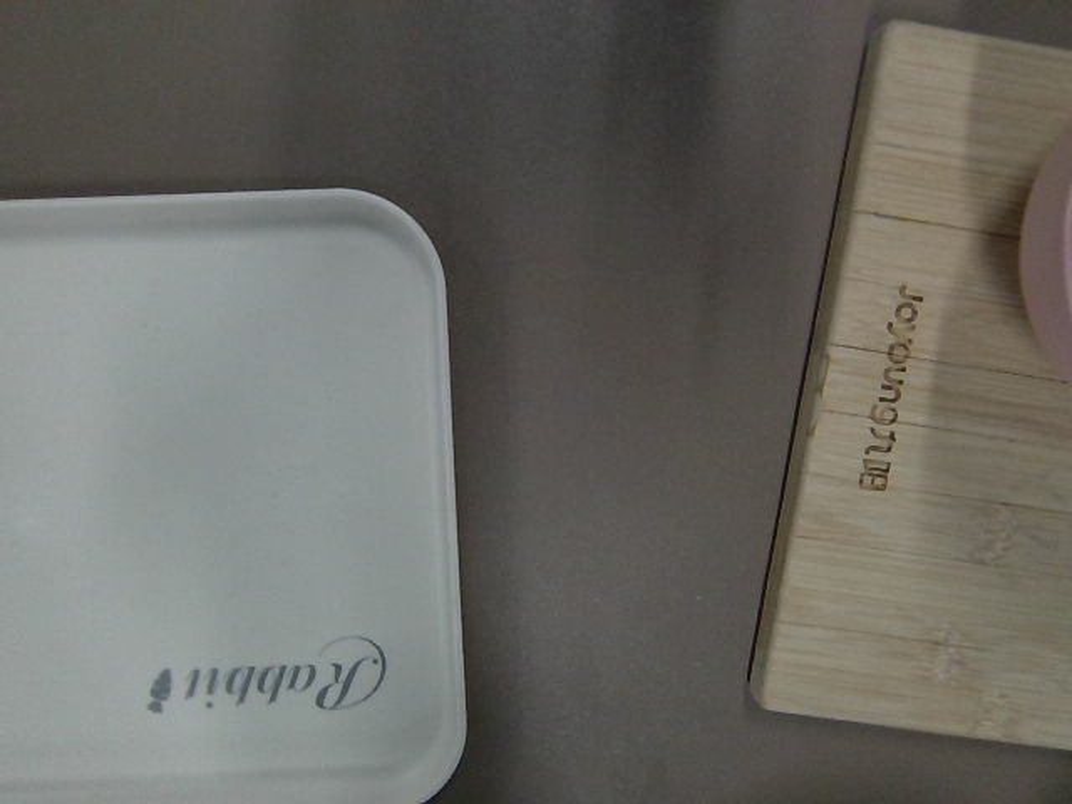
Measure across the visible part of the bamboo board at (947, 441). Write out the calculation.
True size ≈ 23.4 cm
Edges: (908, 729), (1002, 41)
Size in pixels = √((1002 - 908)² + (729 - 41)²) = 694 px
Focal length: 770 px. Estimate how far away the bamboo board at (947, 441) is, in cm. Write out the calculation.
Distance = focal length · true size / size in pixels = 770 · 23.4 / 694 = 26.0 cm
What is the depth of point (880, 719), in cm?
27.3
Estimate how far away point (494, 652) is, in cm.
28.4
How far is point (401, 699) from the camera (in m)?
0.286
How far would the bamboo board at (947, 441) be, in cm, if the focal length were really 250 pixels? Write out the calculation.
Distance = focal length · true size / size in pixels = 250 · 23.4 / 694 = 8.4 cm
